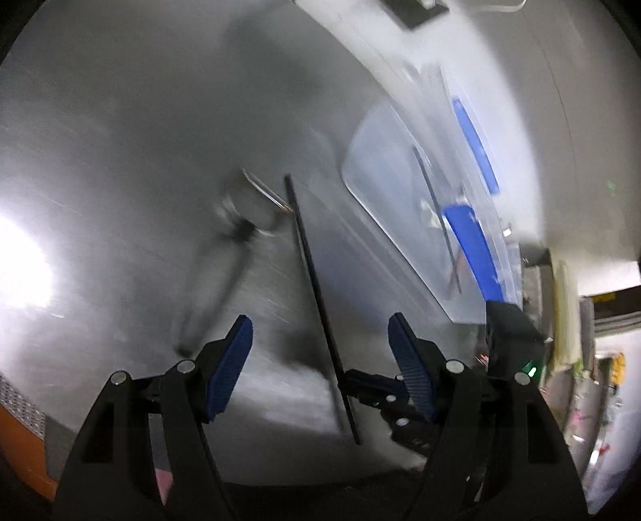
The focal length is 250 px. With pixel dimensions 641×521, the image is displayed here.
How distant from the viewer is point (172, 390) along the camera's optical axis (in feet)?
0.202

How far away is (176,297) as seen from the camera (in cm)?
14.6

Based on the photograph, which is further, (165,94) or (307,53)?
(307,53)

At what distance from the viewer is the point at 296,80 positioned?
0.250m

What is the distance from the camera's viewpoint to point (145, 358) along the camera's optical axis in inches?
4.86

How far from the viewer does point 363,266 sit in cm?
27.1

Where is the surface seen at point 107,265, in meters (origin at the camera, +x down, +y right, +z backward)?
(0.003, -0.137, -0.117)

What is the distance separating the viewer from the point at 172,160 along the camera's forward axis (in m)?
0.153

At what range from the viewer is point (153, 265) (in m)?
0.138

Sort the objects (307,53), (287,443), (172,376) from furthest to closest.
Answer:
(307,53) → (287,443) → (172,376)

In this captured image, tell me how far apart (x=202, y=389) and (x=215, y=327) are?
0.325 ft

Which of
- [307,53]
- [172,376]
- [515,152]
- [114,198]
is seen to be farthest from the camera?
[515,152]

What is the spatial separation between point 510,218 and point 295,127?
1.986 ft

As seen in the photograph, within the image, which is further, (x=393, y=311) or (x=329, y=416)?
(x=393, y=311)

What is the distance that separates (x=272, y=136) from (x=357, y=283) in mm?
173

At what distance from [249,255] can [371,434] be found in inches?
9.85

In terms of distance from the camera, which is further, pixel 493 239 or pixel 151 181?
pixel 493 239

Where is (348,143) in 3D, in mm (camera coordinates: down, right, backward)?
(-148, 35, -288)

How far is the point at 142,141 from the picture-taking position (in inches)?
5.39

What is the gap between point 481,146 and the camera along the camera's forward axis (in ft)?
1.287

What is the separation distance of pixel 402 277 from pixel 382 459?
0.843 feet

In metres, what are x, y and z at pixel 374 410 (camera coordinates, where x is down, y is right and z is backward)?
(0.176, 0.063, -0.249)

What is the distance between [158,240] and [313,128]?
20.2 cm
